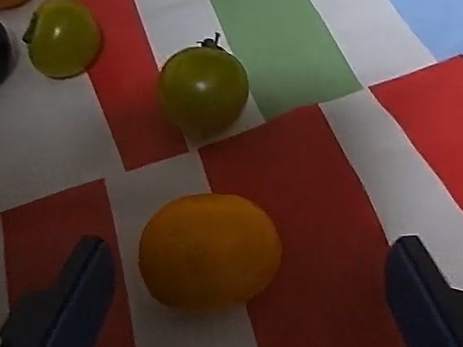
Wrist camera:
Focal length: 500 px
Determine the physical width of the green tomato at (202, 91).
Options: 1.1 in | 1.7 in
1.1 in
